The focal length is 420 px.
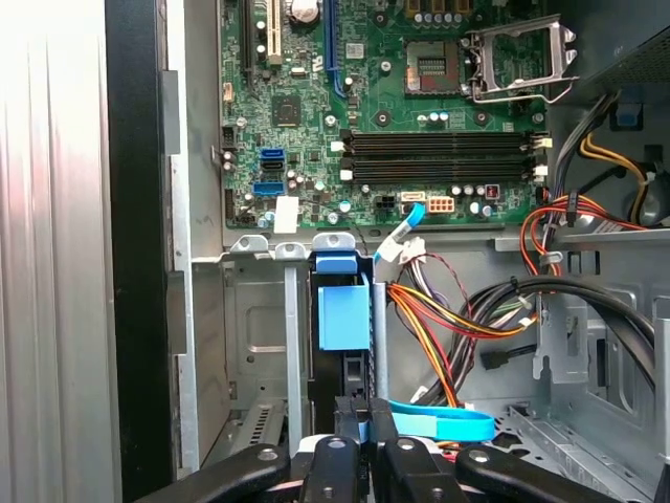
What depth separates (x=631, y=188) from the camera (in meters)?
0.33

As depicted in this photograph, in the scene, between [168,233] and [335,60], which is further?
[335,60]

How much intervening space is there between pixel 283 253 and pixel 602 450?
0.25 m

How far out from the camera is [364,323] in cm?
17.2

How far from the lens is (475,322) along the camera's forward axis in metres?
0.25

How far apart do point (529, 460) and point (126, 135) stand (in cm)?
28.5

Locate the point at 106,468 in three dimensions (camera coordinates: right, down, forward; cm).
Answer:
(-18.4, 17.1, 33.0)

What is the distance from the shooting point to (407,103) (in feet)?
1.03

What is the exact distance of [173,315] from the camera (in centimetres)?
15.8

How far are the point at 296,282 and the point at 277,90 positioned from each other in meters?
0.19

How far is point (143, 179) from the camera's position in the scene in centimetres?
15.2

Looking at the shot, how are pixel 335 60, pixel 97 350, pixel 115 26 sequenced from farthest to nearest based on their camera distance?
pixel 97 350, pixel 335 60, pixel 115 26

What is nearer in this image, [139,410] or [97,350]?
[139,410]

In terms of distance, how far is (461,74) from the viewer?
1.031ft

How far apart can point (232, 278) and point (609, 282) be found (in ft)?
0.85

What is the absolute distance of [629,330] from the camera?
221mm

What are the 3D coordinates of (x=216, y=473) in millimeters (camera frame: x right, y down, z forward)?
(-28, 51, 97)

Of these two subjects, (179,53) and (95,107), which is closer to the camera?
(179,53)

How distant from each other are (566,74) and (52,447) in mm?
483

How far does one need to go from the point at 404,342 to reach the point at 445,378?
2.81 inches

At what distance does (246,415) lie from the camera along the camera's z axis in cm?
32.0

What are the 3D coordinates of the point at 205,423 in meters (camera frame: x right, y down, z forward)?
(-0.076, 0.099, 0.243)

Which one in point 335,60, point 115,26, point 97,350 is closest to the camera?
point 115,26
